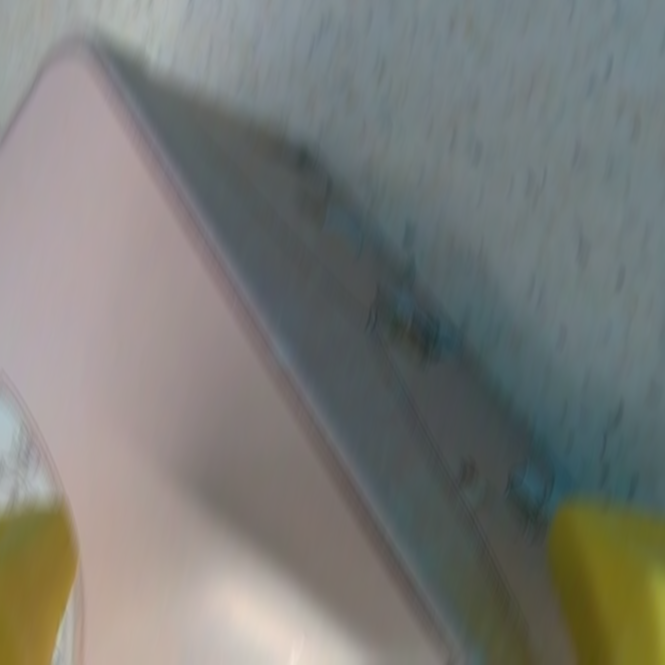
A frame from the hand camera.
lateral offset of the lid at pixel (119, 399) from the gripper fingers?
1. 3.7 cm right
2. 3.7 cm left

2

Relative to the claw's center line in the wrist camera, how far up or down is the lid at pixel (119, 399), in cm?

0.6 cm up

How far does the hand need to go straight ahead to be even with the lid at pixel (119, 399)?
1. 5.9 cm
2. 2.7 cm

2

